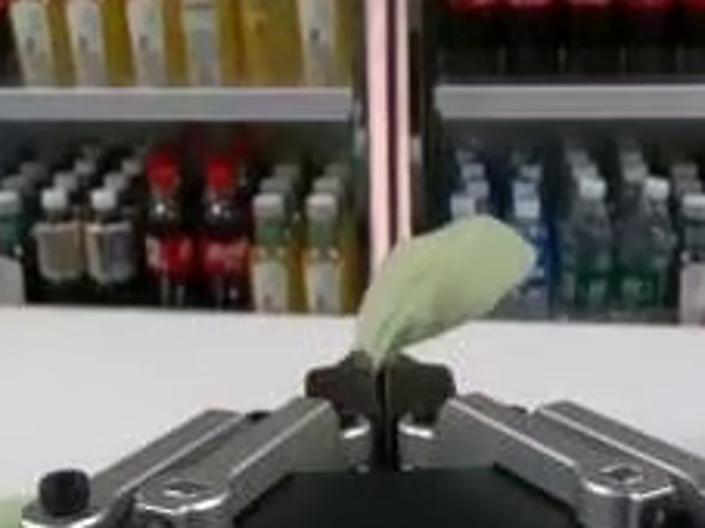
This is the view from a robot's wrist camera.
Please determine how far apart the surface at (119,132) and the surface at (352,104) are.
(A) 0.50 m
(B) 1.07 m
Answer: A
What depth would a depth sensor at the camera report for the surface at (20,389)?
(A) 0.44 m
(B) 0.22 m
Answer: A
Let me know the depth of the surface at (119,132).
(A) 0.73 m
(B) 1.60 m
Answer: B
Which sits in front relative to the camera, the surface at (7,135) or the surface at (38,10)?
(A) the surface at (7,135)
(B) the surface at (38,10)
Answer: B
What's nearer the camera in this picture, the surface at (163,215) or the surface at (386,119)?
(A) the surface at (163,215)
(B) the surface at (386,119)
Answer: B
What's the camera's distance to the surface at (352,104)?
(A) 3.82 m
(B) 1.25 m
(C) 1.82 m
(D) 2.63 m
Answer: B
How far are the surface at (38,10) and the surface at (386,119) from each other?
(A) 0.47 m
(B) 0.97 m
(C) 2.00 m
(D) 0.23 m
Answer: A
